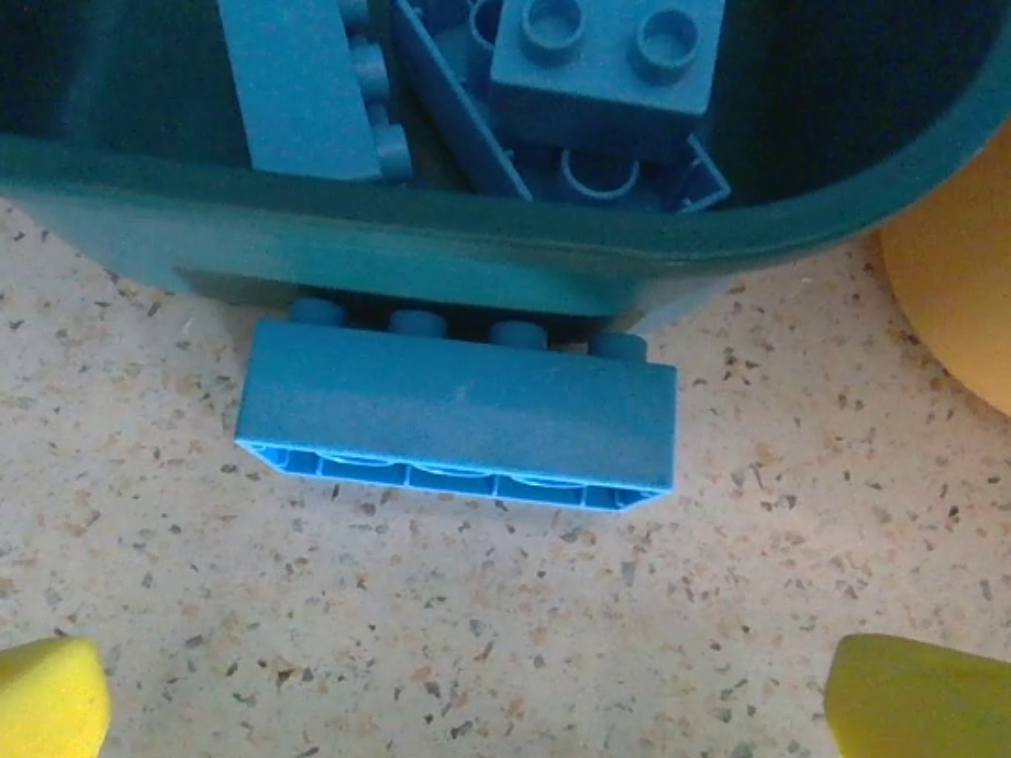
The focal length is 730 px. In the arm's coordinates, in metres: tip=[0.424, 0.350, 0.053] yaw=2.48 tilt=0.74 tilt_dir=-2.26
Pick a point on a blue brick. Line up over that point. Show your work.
Blue brick: pixel (460, 417)
Going straight down, the gripper lands at: (458, 659)
Offset right in the picture ≈ -0.001 m
Offset up in the picture ≈ 0.035 m
Picture right, in the arm's axes = (cos(yaw), sin(yaw)) = (cos(2.48), sin(2.48)) = (-0.789, 0.614)
Picture up, in the arm's axes = (-sin(yaw), cos(yaw)) = (-0.614, -0.789)
Move = offset right × picture right + offset up × picture up = -0.001 × (-0.789, 0.614) + 0.035 × (-0.614, -0.789) = (-0.021, -0.028) m
Goal = tip + move = (0.424, 0.350) + (-0.021, -0.028) = (0.403, 0.322) m
Distance to move = √((-0.021)² + (-0.028)²) = 0.035 m
Lined up before the move (within 0.02 m)? 0.035 ≥ 0.02, so no
